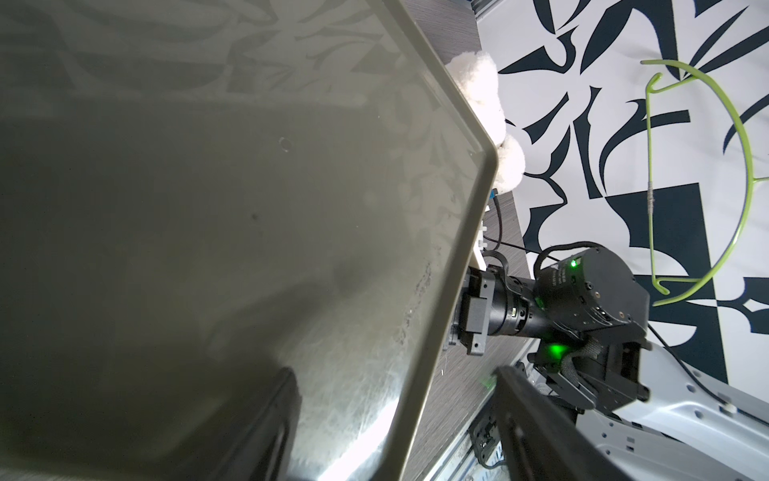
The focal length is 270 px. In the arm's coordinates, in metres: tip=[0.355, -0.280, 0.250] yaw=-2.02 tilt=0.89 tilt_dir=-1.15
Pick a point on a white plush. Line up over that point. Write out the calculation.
White plush: at (471, 67)
Where the gripper would land: (354, 365)
Offset right in the image: about 0.235 m
Offset up in the image: about 0.312 m
Image right, in the arm's axes = (cos(yaw), sin(yaw)) = (cos(-2.02), sin(-2.02)) = (-0.434, -0.901)
Image up, in the arm's axes = (-sin(yaw), cos(yaw)) = (0.901, -0.434)
Move = offset right * image right + offset up * image up = 0.235 * (-0.434, -0.901) + 0.312 * (0.901, -0.434) = (0.179, -0.347) m
New position = tip + move = (0.355, -0.280) + (0.179, -0.347) = (0.534, -0.627) m
Length of the move = sqrt(0.179^2 + (-0.347)^2) = 0.390 m
Lined up before the move (within 0.02 m)? 0.390 >= 0.02, so no
